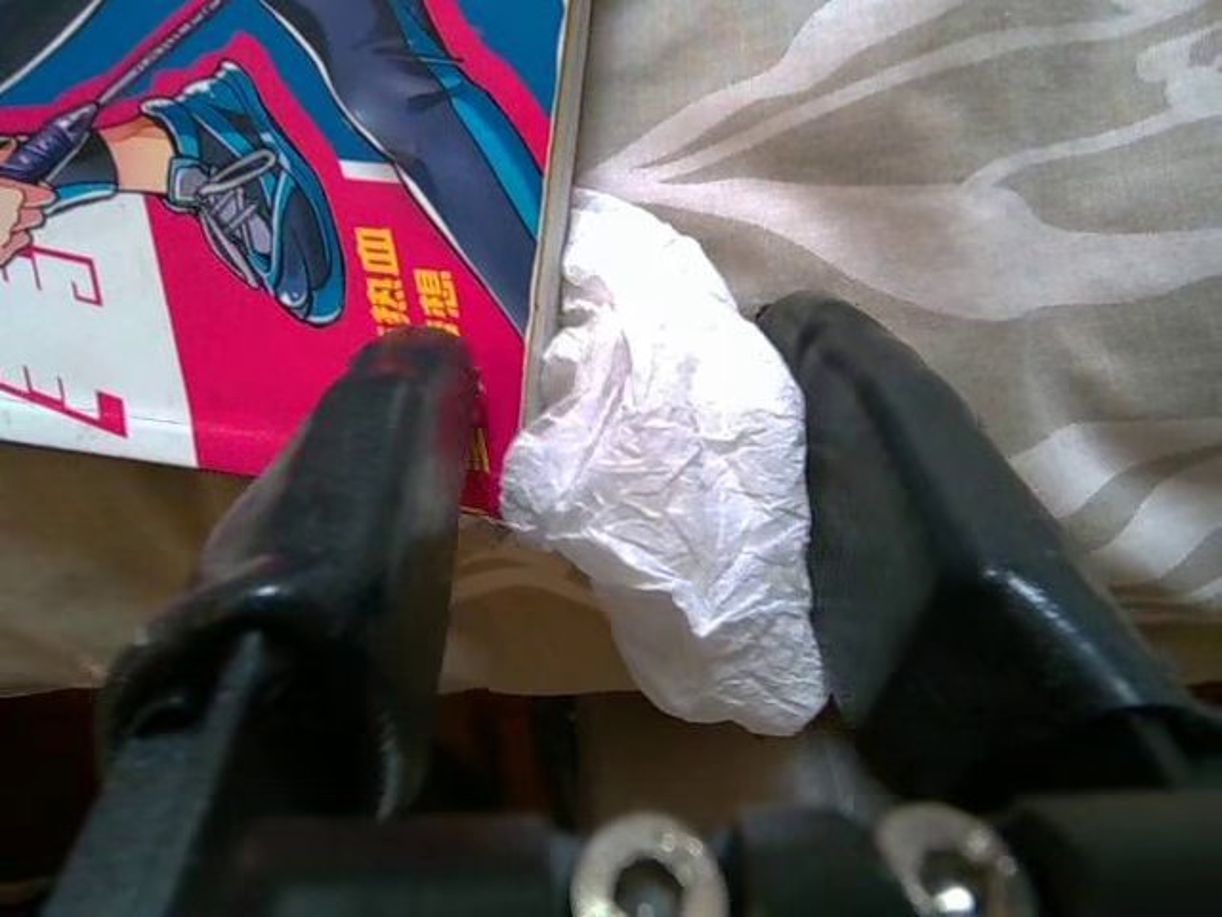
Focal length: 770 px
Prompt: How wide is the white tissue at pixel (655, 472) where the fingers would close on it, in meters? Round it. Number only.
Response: 0.04

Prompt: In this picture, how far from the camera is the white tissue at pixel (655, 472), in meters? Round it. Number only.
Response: 0.09

